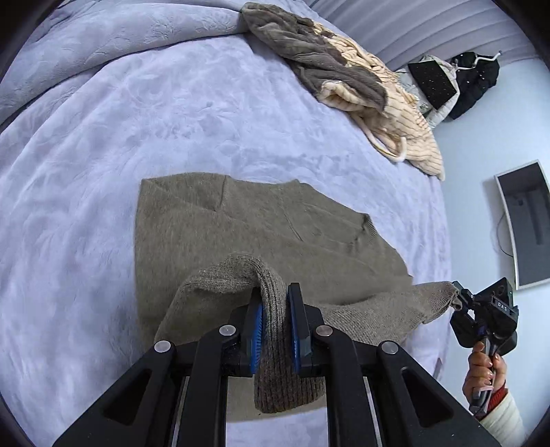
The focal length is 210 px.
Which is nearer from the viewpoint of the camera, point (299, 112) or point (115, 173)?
point (115, 173)

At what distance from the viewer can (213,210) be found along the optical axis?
214mm

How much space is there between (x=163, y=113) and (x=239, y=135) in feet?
0.34

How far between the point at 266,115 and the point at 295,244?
0.20m

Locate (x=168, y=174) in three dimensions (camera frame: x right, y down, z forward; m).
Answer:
(-0.114, -0.061, 0.197)

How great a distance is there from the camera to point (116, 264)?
155mm

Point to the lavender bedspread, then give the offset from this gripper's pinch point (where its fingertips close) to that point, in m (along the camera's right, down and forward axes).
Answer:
(137, 112), offset (-0.168, -0.179, 0.052)

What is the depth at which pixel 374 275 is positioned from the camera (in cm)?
31.8

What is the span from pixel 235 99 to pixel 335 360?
1.054 feet

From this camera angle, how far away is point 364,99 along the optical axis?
1.129 feet

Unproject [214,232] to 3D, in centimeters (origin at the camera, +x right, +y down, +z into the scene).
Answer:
(-6.3, 0.0, 20.9)

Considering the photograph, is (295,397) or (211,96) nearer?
(295,397)

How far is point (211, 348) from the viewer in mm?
62

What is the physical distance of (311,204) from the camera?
283 millimetres

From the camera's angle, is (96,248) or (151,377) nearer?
(151,377)

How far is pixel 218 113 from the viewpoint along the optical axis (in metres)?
0.24

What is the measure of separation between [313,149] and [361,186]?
10.9 cm

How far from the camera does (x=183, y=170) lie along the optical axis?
0.21 meters
